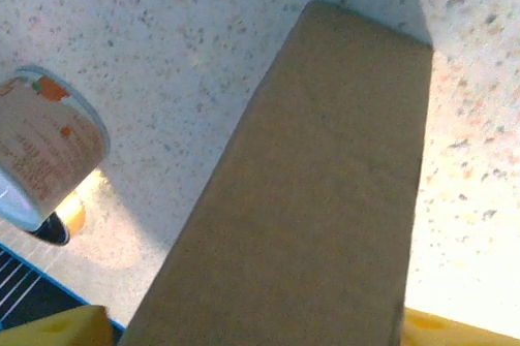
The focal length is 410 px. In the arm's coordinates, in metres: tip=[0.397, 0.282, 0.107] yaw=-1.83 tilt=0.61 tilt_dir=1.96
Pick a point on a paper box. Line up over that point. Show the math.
Paper box: at (313, 234)
Spot straight below the gripper: (360, 105)
Offset right in the image ≈ 0.010 m (measured parallel to the ground, though from here the point appears left of the landing spot)
Offset up in the image ≈ 0.029 m (measured parallel to the ground, though from here the point appears below the landing spot)
Image right, in the arm's axes = (cos(yaw), sin(yaw)) = (cos(-1.83), sin(-1.83)) = (-0.256, -0.967)
Image up, in the arm's axes = (-sin(yaw), cos(yaw)) = (0.967, -0.256)
Move = offset right · image right + offset up · image up = 0.010 · (-0.256, -0.967) + 0.029 · (0.967, -0.256) = (0.025, -0.017) m
Goal = tip + move = (0.397, 0.282) + (0.025, -0.017) = (0.422, 0.265) m
Distance to move = √(0.025² + (-0.017)²) = 0.030 m
Lined up to begin with (within 0.02 m)? 0.030 ≥ 0.02, so no
